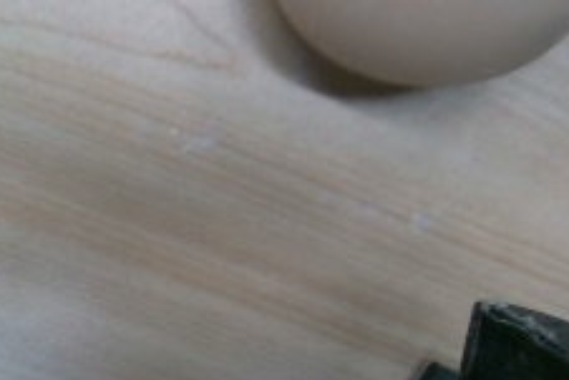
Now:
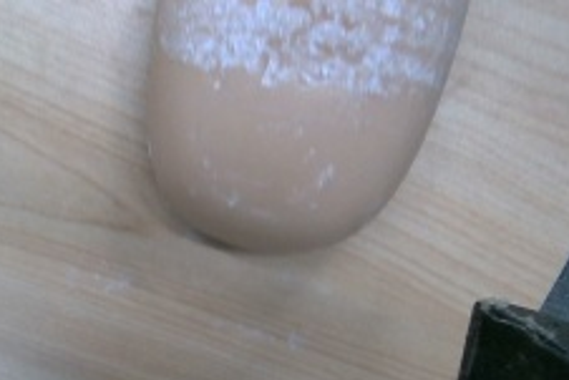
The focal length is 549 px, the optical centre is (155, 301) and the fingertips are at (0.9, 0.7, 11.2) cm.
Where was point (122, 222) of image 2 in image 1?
[209, 57]
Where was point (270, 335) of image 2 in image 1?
[388, 216]
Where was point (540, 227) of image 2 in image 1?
out of view
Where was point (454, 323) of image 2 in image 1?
out of view
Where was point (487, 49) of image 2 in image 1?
out of view
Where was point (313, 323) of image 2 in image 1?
[444, 201]
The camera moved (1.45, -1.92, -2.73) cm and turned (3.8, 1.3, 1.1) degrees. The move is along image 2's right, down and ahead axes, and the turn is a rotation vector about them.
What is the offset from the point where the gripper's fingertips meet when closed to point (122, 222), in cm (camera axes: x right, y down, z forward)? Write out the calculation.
In image 1: (209, 57)
Lens distortion: small
With the camera's turn undone = (209, 57) rotated by (-3.8, -1.3, -1.1) degrees = (191, 99)
Shift in y = 99 - 222 = -123 px
Pixels from centre = 99 - 301 = -202 px
Depth = (focal length · move down - pixels from centre · move ahead) / shift = (549 · (-1.92) - (-202) · (-2.73)) / (-123) = (-1054.08 - 551.46) / (-123) = -1605.54 / (-123) = 13.1 cm
Right of the camera = (x - centre x) · depth / focal length = (122 - 155) · 13.1 / 549 = -0.8 cm
Down from the camera = (y - centre y) · depth / focal length = (222 - 301) · 13.1 / 549 = -1.9 cm
Offset = (right, down, depth) - fingertips = (-0.8, -1.9, 13.1) - (0.9, 0.7, 11.2) = (-1.7, -2.6, 1.9) cm
Would the fingertips close on that exact spot? no
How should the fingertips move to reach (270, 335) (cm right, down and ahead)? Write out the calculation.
In image 1: (388, 216)
Lens distortion: small
With the camera's turn undone = (388, 216) rotated by (-3.8, -1.3, -1.1) degrees = (370, 249)
Shift in x = 370 - 270 = 100 px
Pixels from centre = 370 - 155 = 215 px
Depth = (focal length · move right - pixels from centre · move ahead) / shift = (549 · 1.45 - 215 · (-2.73)) / 100 = (796.05 - (-586.95)) / 100 = 1383 / 100 = 13.8 cm
Right of the camera = (x - centre x) · depth / focal length = (270 - 155) · 13.8 / 549 = 2.9 cm
Down from the camera = (y - centre y) · depth / focal length = (335 - 301) · 13.8 / 549 = 0.9 cm
Offset = (right, down, depth) - fingertips = (2.9, 0.9, 13.8) - (0.9, 0.7, 11.2) = (2.0, 0.2, 2.6) cm
Would the fingertips close on that exact spot? no
